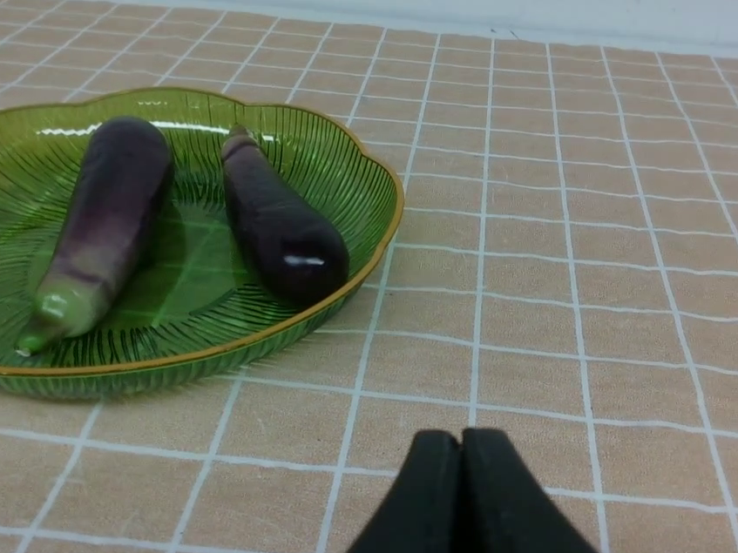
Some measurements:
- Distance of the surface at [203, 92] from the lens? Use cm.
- approx. 48.1 centimetres
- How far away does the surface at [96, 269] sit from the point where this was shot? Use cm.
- approx. 35.1 centimetres
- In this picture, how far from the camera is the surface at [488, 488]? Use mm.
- approx. 94 millimetres
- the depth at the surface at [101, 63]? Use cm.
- approx. 62.6 centimetres
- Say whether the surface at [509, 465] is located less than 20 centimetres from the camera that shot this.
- yes
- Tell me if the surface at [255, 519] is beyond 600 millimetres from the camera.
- no
